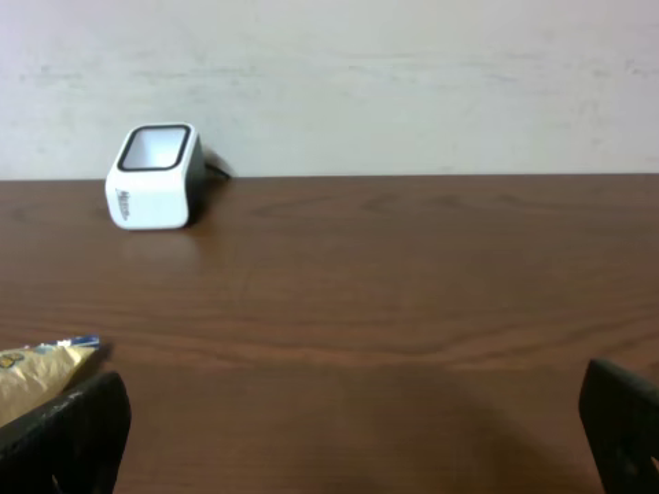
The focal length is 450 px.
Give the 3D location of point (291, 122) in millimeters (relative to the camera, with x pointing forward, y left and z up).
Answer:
(579, 48, 161)

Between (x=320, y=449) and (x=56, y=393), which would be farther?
(x=56, y=393)

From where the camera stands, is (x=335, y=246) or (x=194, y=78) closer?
(x=335, y=246)

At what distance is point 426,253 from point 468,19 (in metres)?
0.281

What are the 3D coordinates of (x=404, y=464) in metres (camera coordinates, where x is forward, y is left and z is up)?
(0.250, -0.042, -0.123)

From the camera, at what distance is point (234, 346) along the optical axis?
1.119 ft

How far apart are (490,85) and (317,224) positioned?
274mm

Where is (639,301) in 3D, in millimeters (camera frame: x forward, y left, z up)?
(355, -255, -45)

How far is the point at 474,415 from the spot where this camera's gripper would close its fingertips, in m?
0.211

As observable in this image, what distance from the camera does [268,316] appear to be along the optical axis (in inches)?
14.51

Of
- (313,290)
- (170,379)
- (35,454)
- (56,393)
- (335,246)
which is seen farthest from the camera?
(335,246)

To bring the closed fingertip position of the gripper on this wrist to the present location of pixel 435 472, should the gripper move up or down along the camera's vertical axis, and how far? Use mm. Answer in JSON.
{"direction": "down", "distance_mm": 91}

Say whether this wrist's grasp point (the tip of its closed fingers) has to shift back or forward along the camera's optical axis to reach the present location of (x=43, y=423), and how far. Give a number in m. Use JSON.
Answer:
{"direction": "back", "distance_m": 0.024}

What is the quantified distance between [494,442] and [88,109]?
0.606 m

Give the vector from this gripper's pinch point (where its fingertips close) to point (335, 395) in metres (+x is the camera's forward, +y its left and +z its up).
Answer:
(0.200, -0.001, -0.064)

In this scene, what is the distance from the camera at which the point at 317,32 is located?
0.521 metres

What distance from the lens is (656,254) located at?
1.352 feet

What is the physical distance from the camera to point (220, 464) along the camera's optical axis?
0.258m

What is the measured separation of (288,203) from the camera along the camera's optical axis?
544 mm

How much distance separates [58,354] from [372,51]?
44.5 cm

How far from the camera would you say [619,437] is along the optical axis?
0.267 ft

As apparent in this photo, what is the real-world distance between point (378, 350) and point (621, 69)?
1.522ft

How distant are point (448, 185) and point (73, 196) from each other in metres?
0.494

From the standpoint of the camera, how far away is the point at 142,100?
1.897ft

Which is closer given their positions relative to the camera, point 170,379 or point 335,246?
point 170,379

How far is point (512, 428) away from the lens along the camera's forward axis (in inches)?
10.41

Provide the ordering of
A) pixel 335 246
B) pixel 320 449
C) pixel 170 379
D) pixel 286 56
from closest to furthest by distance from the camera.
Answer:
pixel 320 449
pixel 170 379
pixel 335 246
pixel 286 56
